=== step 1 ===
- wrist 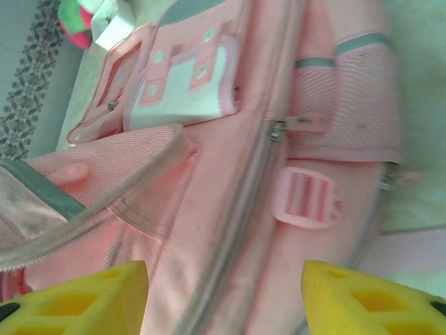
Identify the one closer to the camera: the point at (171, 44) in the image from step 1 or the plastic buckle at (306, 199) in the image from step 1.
The plastic buckle at (306, 199) in the image from step 1 is closer to the camera.
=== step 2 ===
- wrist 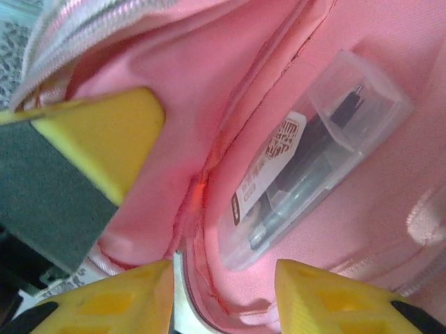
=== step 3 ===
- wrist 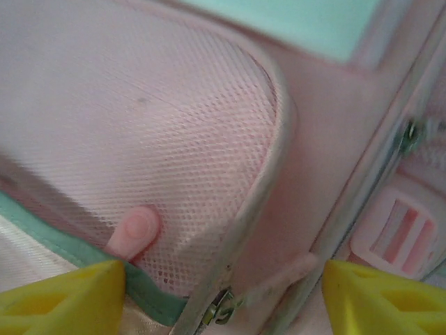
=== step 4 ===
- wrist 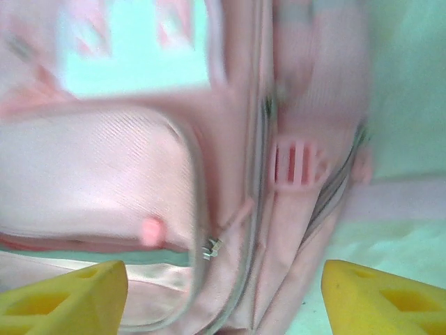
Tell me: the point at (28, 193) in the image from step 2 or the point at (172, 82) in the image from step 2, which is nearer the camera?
The point at (28, 193) in the image from step 2.
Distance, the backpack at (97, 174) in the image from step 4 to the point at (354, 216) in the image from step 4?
~181 millimeters
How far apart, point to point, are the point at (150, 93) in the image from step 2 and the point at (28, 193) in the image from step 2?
approx 52 millimeters
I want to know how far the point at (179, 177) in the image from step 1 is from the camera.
176 millimeters.
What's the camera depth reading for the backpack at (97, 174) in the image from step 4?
Looks like 186 millimeters.
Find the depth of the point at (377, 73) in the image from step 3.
Depth: 101 millimeters.
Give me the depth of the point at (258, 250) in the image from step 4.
Roughly 181 millimeters.
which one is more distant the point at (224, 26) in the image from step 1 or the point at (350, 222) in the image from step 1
Farther: the point at (224, 26) in the image from step 1
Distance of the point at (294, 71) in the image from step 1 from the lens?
Maybe 197 millimeters.
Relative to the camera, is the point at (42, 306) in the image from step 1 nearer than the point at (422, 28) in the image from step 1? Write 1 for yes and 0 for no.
1
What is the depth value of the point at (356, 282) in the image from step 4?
74 millimeters.
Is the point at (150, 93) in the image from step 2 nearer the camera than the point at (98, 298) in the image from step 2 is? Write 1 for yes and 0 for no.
0
